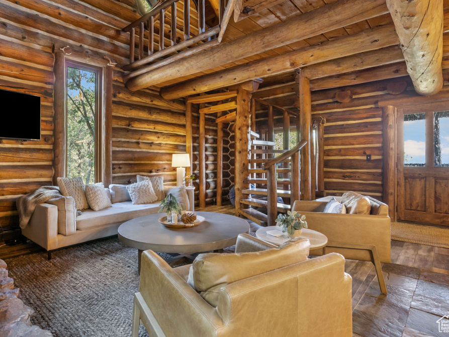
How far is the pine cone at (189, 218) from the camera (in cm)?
281.6
